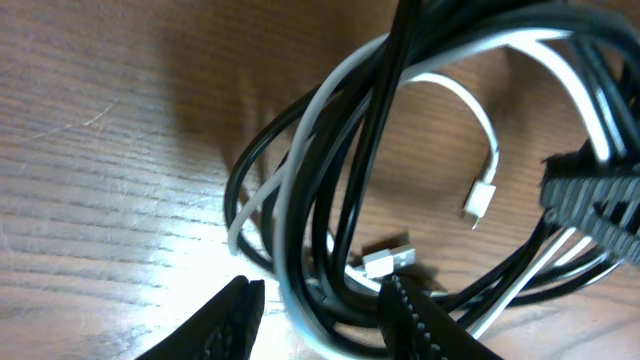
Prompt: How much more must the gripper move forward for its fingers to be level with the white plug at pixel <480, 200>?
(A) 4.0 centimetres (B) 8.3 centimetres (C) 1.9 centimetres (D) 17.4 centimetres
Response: B

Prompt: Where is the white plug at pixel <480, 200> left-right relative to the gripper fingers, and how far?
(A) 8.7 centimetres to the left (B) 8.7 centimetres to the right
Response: B

